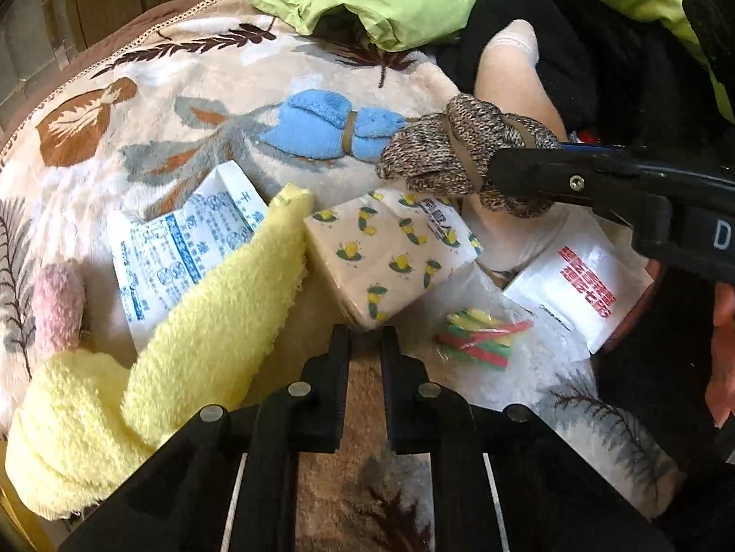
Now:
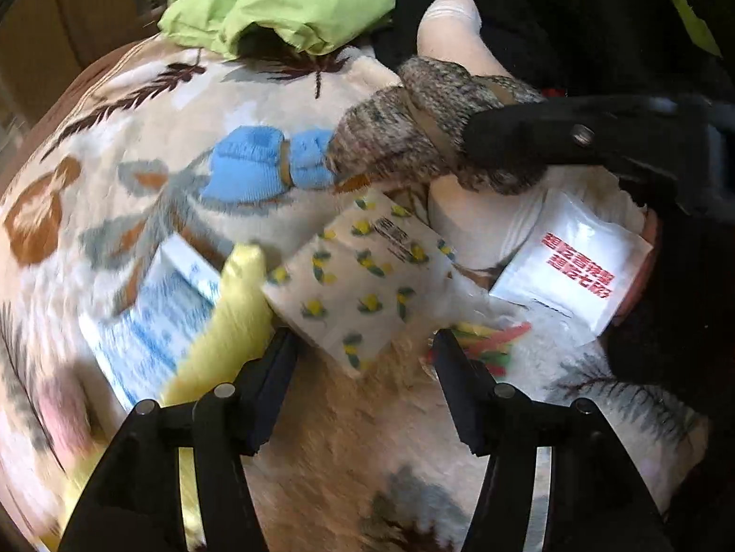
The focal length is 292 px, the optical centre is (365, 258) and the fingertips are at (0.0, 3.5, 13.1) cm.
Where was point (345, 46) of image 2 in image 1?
[414, 49]
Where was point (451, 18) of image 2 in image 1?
[514, 48]
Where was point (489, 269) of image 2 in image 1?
[504, 272]
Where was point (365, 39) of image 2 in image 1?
[432, 48]
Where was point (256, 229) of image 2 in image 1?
[306, 180]
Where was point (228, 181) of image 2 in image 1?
[291, 132]
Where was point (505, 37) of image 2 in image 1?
[556, 75]
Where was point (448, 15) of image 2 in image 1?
[513, 44]
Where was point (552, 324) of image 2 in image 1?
[553, 336]
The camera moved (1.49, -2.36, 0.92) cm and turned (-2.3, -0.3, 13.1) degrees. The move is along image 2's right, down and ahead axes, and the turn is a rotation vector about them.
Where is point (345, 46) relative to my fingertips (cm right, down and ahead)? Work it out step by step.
Same point in image 1: (414, 49)
Lens distortion: too large to triangulate
Depth ≈ 16.5 cm
Right of the camera ≈ -1.4 cm
Down from the camera ≈ -14.9 cm
Offset = (right, down, depth) - fingertips = (-1.4, -14.9, 16.5) - (0.0, 3.5, 13.1) = (-1.4, -18.4, 3.4) cm
Between the fingers? no
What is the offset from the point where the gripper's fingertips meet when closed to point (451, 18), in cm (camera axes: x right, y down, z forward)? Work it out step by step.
Same point in image 1: (514, 48)
Lens distortion: too large to triangulate
Depth ≈ 11.9 cm
Right of the camera ≈ 4.9 cm
Down from the camera ≈ -13.7 cm
Offset = (right, down, depth) - fingertips = (4.9, -13.7, 11.9) - (0.0, 3.5, 13.1) = (4.9, -17.2, -1.2) cm
Between the fingers? no
